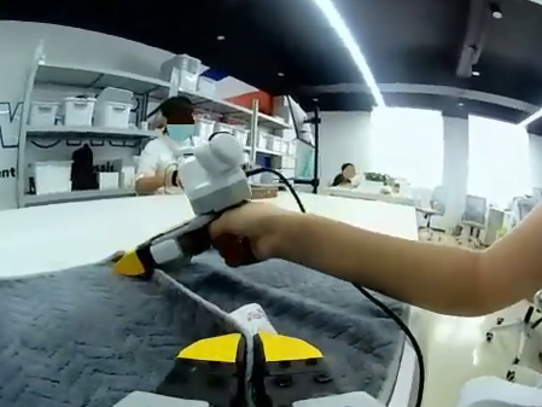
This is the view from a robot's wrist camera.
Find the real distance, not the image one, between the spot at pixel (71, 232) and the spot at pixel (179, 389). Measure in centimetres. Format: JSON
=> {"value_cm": 49.5}
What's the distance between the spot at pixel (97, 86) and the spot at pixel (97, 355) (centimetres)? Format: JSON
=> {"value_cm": 293.2}
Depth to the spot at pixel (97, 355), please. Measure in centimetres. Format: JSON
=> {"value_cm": 11.1}
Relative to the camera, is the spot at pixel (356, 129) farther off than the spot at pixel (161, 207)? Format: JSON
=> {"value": true}
